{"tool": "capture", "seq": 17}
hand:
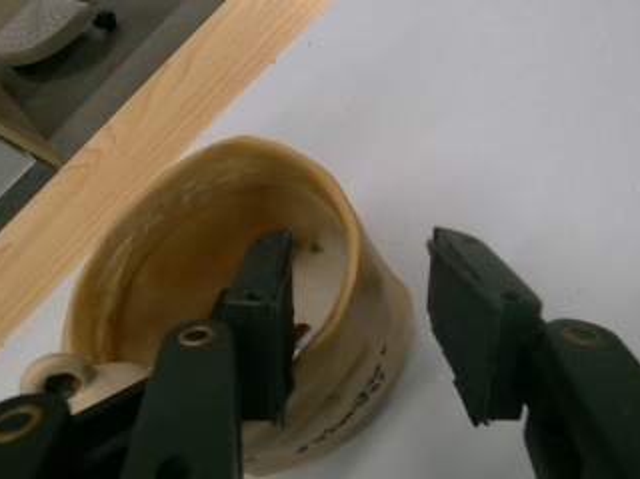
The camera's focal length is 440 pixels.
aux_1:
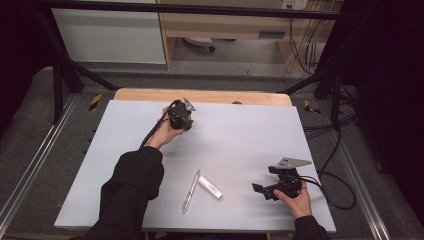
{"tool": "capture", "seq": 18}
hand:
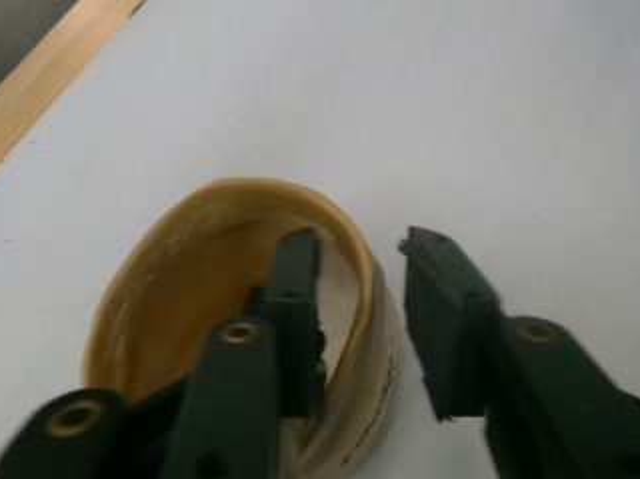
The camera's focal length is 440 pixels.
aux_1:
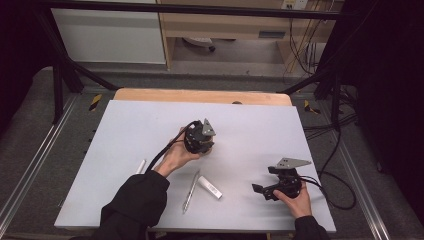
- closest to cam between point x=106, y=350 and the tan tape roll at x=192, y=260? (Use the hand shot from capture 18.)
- Looks like point x=106, y=350.
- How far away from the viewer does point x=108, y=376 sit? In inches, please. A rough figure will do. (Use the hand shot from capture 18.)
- 4 in from the camera.
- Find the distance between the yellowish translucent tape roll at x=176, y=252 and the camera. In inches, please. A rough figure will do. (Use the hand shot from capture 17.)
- About 5 in.
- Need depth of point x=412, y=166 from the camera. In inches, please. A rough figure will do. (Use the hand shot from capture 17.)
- That's 7 in.
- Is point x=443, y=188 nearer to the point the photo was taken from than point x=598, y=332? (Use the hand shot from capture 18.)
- No.
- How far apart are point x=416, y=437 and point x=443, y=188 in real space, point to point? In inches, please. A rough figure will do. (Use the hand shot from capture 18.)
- The distance is about 4 in.
